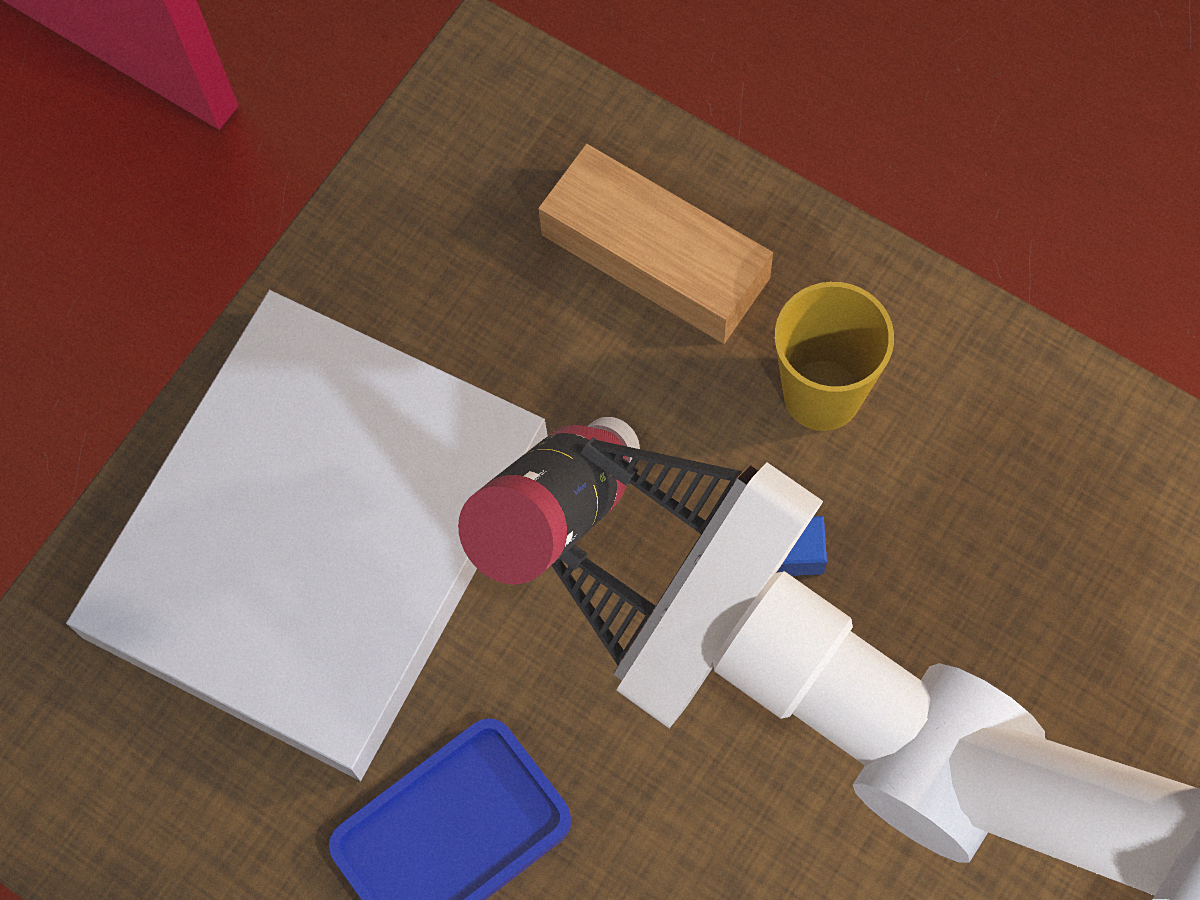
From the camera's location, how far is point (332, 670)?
3.639ft

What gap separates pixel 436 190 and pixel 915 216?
102.6 centimetres

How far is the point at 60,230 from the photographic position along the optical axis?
219.3cm

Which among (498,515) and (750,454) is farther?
(750,454)

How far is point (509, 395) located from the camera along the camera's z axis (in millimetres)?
1198

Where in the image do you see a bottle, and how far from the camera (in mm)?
[542,503], 884 mm

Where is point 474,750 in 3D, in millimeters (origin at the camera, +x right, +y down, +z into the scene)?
(-70, 167, 1125)

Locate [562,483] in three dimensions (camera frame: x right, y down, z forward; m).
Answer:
(-0.017, 0.015, 0.904)

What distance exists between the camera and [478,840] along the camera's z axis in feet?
3.634

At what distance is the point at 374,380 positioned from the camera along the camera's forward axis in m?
1.166

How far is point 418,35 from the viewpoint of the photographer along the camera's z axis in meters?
2.261

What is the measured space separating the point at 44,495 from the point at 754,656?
1.353m

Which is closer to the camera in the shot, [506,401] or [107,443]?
[506,401]

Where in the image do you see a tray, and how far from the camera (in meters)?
[454,823], 1.111 meters

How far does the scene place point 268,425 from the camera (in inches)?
45.62

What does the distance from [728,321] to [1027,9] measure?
1.215 metres

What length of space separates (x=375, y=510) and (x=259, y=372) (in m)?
0.110

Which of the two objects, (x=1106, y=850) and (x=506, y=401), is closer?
(x=1106, y=850)

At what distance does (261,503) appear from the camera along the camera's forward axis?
45.00 inches
